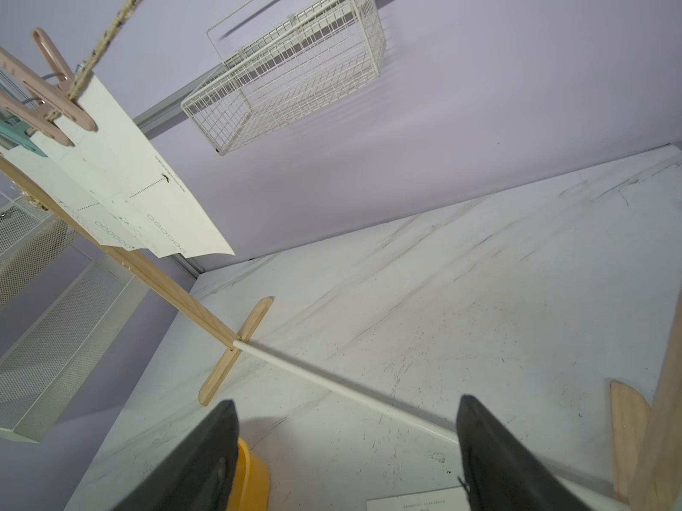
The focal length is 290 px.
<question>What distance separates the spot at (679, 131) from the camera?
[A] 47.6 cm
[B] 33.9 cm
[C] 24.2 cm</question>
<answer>[A]</answer>
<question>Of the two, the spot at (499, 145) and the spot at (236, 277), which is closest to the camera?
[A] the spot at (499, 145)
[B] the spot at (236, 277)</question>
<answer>[A]</answer>
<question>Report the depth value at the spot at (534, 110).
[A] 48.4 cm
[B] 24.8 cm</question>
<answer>[A]</answer>
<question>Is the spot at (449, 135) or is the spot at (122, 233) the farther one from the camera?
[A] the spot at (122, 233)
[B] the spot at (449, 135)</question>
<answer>[B]</answer>
